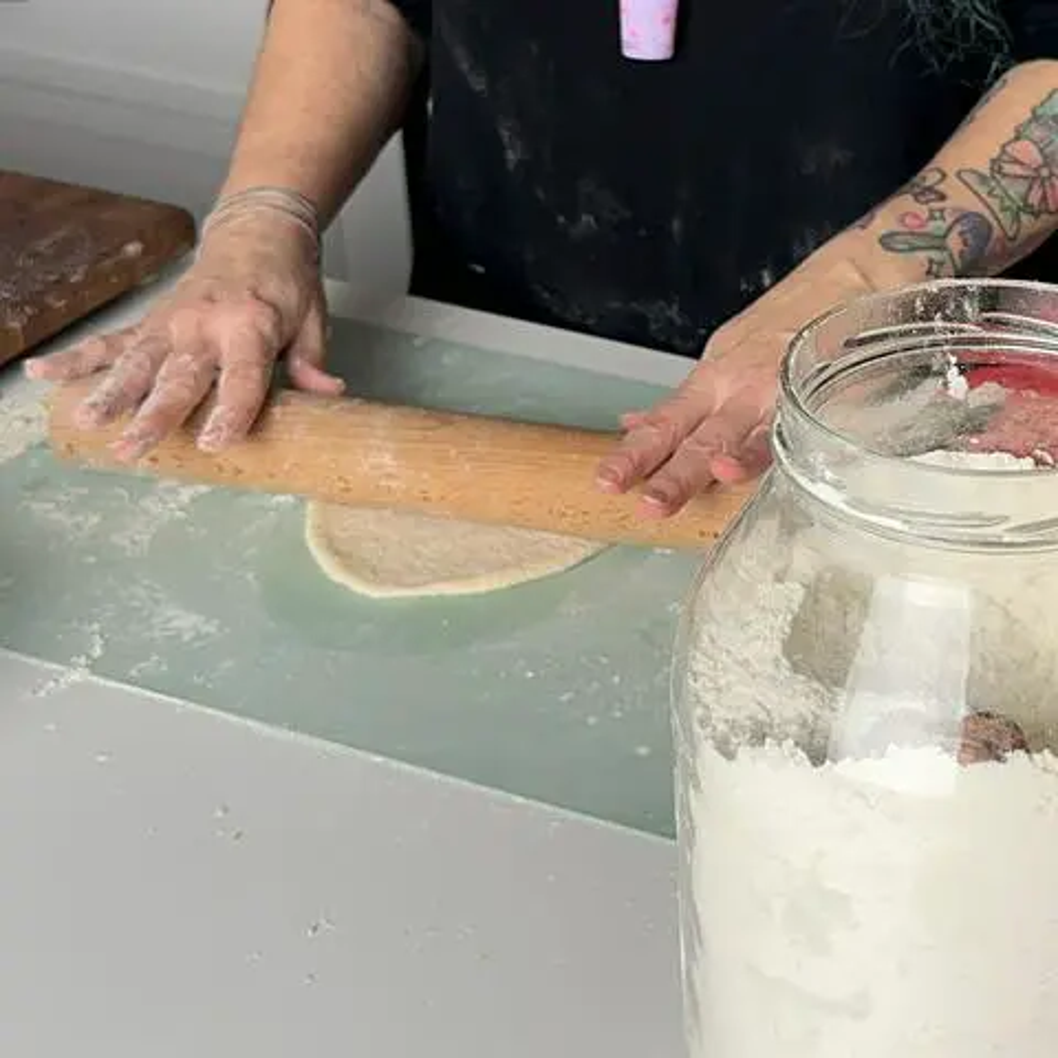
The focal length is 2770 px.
Question: Which is the more distant of the wooden rolling pin at (415, 468) and the silver bracelet at (267, 203)?
A) the wooden rolling pin B) the silver bracelet
Answer: B

Question: Less than 4 m between the lens and point (466, 144)?
A) Yes B) No
Answer: A

Question: hey which is further back, point (594, 724) or point (472, 192)
A) point (594, 724) B) point (472, 192)
Answer: B

Question: Need depth of the round pizza dough at (430, 552) from the camera.
A) 2.95 m B) 0.77 m C) 1.51 m D) 5.77 m
Answer: C

Question: What is the Euclidean distance between the round pizza dough at (430, 552) and the wooden rolling pin at (415, 468)?
A) 0.12 m B) 0.06 m
Answer: B

Question: is point (419, 378) closer than 3 m to the camera
A) No B) Yes
Answer: B

